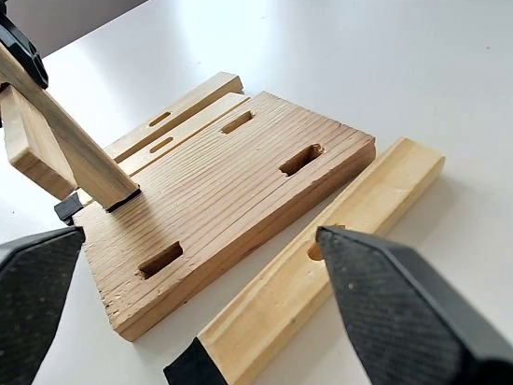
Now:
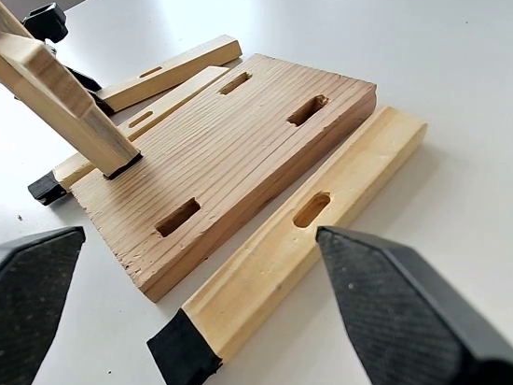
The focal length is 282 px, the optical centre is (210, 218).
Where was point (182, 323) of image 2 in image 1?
[197, 353]
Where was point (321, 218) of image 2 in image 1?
hidden
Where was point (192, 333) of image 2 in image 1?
[207, 363]
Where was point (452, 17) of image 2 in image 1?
[473, 43]
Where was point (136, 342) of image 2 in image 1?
[153, 367]
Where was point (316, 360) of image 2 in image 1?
out of view
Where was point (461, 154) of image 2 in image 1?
[480, 188]
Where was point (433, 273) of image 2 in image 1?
on the gripper
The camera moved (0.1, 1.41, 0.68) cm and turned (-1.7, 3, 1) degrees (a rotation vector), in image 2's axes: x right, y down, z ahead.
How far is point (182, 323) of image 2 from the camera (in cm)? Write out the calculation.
Match in image 1: (197, 353)
Lens distortion: small
With the camera's turn undone = (197, 353) rotated by (1.7, -3, -1) degrees = (185, 344)
Disparity in y = 344 − 323 = 21 px
Pixels from centre = 344 − 218 = 126 px
Depth = (focal length × move down − pixels from centre × move ahead) ÷ disparity = (282 × 1.41 − 126 × 0.68) ÷ 21 = (397.62 − 85.68) ÷ 21 = 311.94 ÷ 21 = 14.9 cm
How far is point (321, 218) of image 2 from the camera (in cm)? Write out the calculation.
Match in image 1: hidden, so can't triangulate
Estimated depth ≈ 17.1 cm
